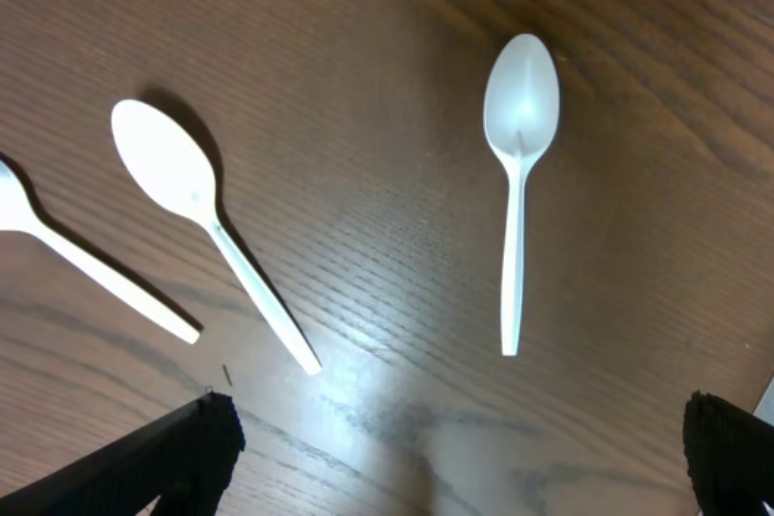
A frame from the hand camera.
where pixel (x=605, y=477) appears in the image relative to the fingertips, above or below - below
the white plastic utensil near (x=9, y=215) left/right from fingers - 24 centimeters to the left
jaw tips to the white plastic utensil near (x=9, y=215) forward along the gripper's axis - 16 centimeters
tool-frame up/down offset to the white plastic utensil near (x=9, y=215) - 2 centimeters down
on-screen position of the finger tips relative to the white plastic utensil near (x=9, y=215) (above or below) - below
